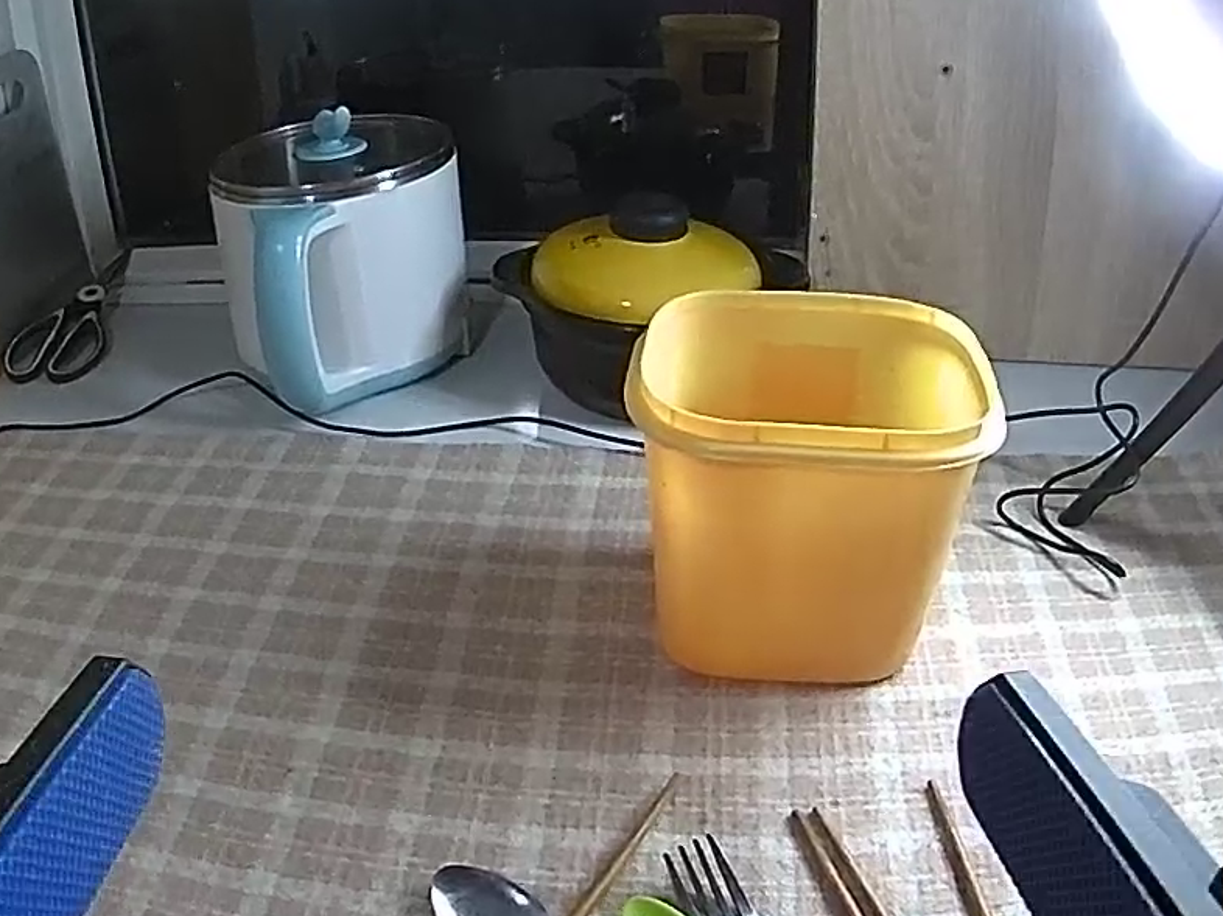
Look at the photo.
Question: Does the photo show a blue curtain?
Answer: No

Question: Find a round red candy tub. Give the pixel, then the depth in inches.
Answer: I don't see a round red candy tub.

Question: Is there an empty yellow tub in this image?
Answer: Yes

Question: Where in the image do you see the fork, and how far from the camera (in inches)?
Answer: (727,913), 12.1 inches

